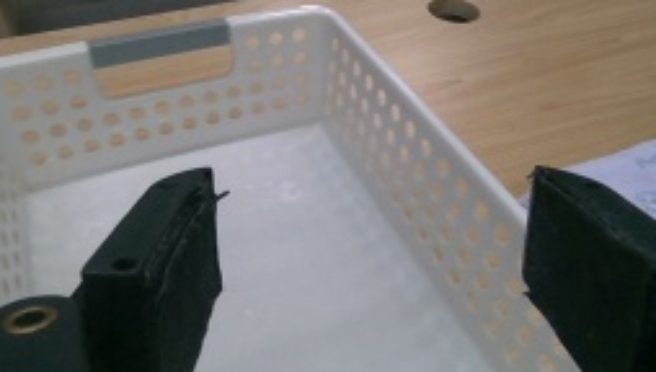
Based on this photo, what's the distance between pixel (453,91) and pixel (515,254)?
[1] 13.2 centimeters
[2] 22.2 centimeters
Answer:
2
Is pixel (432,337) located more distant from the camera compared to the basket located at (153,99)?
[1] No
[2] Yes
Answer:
1
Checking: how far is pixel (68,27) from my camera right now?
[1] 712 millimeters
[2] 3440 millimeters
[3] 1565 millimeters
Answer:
3
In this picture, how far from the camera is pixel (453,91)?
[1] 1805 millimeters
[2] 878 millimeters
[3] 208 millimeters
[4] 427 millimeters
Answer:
4
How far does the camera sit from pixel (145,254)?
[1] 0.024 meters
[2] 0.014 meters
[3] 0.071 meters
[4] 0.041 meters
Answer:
3
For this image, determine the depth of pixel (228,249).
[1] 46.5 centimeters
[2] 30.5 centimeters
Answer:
2
